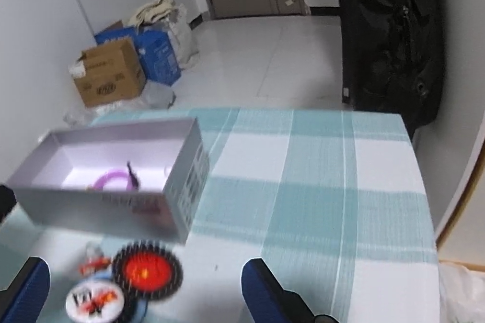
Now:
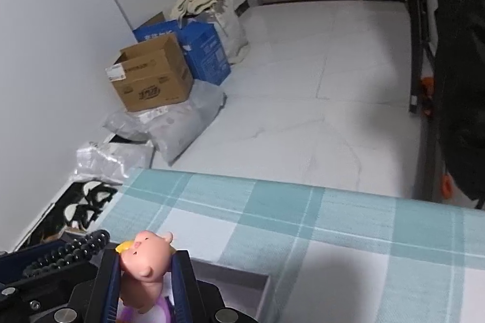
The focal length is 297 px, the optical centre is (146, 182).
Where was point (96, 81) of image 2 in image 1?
[58, 78]
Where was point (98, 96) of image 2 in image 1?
[59, 92]
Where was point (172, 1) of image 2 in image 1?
[131, 12]
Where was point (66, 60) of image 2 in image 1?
[34, 56]
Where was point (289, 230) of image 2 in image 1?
[214, 130]
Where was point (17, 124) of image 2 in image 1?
out of view
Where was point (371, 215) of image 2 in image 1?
[275, 117]
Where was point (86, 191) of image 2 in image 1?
hidden
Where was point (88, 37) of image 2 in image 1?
[54, 38]
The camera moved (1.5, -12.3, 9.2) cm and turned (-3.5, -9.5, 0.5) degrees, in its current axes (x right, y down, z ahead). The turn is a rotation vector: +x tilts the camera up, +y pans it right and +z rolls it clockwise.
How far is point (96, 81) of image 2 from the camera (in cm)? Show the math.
In image 1: (58, 78)
Lens distortion: too large to triangulate
Estimated depth ≈ 111.7 cm
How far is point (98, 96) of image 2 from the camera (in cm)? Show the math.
In image 1: (59, 92)
Lens distortion: too large to triangulate
Estimated depth ≈ 114.1 cm
